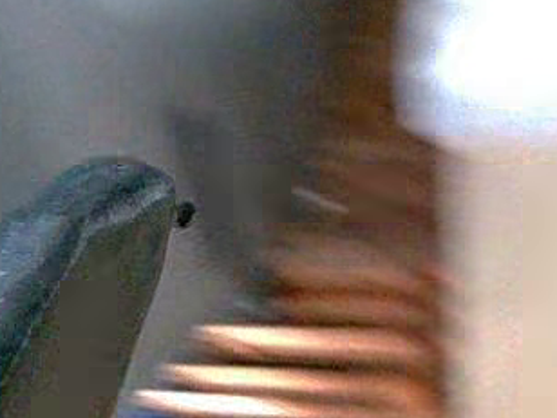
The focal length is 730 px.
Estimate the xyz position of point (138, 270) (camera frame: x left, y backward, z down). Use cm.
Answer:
(1.7, -9.2, 0.7)

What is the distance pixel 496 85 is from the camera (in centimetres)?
34.2

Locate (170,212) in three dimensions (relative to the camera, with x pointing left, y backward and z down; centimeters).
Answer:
(1.5, -10.3, 0.0)

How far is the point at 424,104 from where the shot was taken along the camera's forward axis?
362 mm

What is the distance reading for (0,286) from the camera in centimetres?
7.0

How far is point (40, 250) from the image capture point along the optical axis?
74 mm

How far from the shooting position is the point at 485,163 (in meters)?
0.38

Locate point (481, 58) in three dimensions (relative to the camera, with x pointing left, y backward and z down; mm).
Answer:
(-102, -355, -75)

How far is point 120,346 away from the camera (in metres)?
0.09

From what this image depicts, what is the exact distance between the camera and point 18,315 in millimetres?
68

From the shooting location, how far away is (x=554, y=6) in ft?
1.25

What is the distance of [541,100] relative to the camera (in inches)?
13.38
